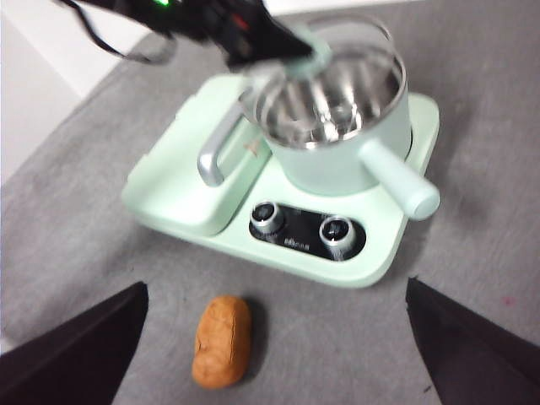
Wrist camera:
I need the width of the knob @ (267, 215). Give it in mm. -> approx. 37 millimetres
What's the actual width across the potato in mm? -> approx. 57 millimetres
